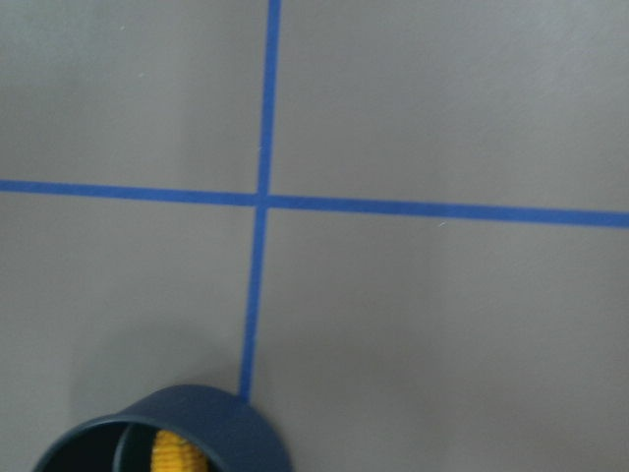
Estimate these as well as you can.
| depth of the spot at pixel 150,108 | 0.368 m |
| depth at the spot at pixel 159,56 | 0.367 m |
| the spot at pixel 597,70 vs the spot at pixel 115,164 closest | The spot at pixel 597,70 |
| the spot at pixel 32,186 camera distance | 0.390 m |
